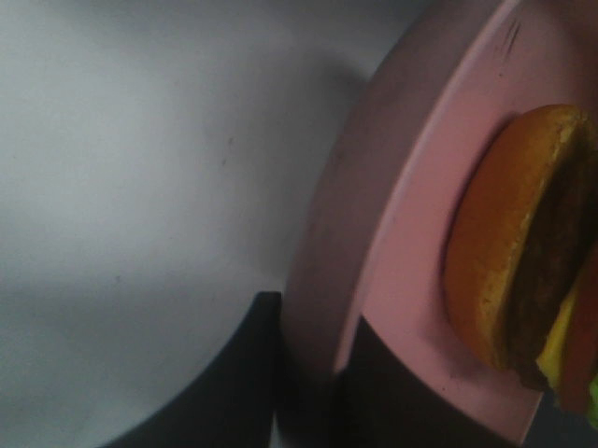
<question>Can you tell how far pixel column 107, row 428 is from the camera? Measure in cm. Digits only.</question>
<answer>22.0</answer>
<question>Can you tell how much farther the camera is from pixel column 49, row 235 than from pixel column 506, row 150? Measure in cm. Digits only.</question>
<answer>3.5</answer>
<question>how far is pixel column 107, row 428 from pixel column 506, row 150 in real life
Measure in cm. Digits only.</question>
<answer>20.9</answer>
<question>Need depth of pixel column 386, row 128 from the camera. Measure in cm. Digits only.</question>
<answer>8.3</answer>
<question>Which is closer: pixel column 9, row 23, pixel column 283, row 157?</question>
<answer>pixel column 9, row 23</answer>
